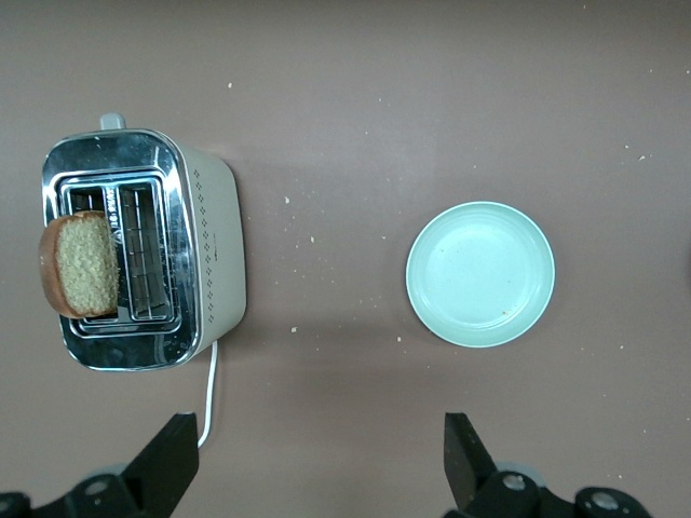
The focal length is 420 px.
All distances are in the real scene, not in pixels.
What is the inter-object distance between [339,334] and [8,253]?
505 mm

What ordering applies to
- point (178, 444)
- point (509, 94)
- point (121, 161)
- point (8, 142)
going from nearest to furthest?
point (178, 444) → point (121, 161) → point (509, 94) → point (8, 142)

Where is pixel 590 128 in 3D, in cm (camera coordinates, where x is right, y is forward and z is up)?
(32.2, 55.5, 18.0)

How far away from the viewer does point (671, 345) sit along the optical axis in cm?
57.5

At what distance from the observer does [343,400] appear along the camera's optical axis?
60.7cm

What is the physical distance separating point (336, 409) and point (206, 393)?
193 millimetres

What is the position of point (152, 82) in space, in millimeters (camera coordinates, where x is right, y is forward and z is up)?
(-274, 579, 253)

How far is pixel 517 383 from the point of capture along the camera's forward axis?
1.940 feet

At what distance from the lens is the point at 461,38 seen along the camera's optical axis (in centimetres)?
55.3

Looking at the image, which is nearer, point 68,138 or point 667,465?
point 68,138

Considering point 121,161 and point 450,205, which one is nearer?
point 121,161

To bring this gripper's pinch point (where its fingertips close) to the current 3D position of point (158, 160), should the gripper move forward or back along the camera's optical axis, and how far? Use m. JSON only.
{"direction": "forward", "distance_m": 0.243}

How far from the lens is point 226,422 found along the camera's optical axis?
62.0 cm

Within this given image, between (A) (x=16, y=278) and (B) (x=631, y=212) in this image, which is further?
(A) (x=16, y=278)

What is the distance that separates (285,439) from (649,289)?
557 mm

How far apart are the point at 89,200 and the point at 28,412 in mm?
422

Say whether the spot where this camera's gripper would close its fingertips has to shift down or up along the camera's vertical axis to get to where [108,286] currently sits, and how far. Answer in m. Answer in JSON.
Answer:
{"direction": "up", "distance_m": 0.039}

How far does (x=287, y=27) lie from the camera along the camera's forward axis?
56.3 centimetres

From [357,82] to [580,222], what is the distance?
0.358 m

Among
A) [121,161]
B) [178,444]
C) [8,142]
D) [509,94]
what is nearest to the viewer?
[178,444]

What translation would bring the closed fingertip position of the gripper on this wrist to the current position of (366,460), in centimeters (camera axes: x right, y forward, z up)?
(3.6, 45.0, -22.8)

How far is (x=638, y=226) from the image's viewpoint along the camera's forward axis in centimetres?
56.3

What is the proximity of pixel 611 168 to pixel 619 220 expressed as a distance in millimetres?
71

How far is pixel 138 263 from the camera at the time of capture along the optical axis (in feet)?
1.433

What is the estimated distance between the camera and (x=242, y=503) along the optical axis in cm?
63.1

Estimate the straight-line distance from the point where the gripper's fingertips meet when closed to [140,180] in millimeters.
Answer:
345

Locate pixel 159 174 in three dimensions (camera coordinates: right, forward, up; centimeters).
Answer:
(-18.6, 40.9, 8.8)
